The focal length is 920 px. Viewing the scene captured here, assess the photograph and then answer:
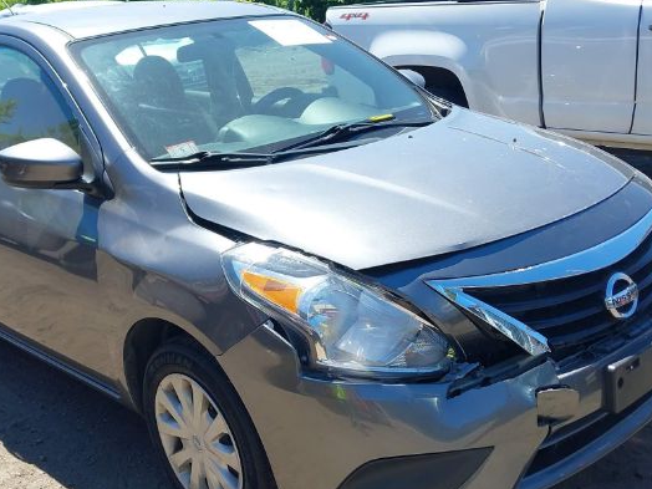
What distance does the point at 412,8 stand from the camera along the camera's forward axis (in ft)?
23.1

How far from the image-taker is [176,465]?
129 inches

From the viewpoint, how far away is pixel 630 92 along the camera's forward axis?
626 cm

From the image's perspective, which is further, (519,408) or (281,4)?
(281,4)

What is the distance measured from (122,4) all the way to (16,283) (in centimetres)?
150

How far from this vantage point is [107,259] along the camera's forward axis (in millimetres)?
3276

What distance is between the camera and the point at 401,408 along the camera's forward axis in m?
2.54

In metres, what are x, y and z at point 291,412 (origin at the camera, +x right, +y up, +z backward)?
(-0.10, -0.49, -2.68)

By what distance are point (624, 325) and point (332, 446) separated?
40.0 inches

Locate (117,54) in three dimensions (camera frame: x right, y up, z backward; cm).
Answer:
(-86, 78, -375)

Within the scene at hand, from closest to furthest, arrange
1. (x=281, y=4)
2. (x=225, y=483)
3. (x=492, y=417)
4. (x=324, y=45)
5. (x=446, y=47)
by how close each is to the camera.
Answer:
(x=492, y=417) < (x=225, y=483) < (x=324, y=45) < (x=446, y=47) < (x=281, y=4)

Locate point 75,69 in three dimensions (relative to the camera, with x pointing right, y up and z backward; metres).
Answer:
(-1.00, 0.70, -3.61)

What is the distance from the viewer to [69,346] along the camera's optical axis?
3.68 m

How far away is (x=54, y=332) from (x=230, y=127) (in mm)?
1131

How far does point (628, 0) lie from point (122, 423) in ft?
14.1

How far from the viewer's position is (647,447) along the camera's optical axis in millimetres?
3573

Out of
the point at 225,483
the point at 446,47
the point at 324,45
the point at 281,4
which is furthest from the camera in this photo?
the point at 281,4

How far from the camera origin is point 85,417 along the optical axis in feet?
13.8

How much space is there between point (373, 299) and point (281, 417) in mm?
448

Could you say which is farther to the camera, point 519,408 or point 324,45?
point 324,45

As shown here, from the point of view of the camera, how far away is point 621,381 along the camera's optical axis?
2811mm

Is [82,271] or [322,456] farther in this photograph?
[82,271]

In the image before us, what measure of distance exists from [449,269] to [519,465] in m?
0.60
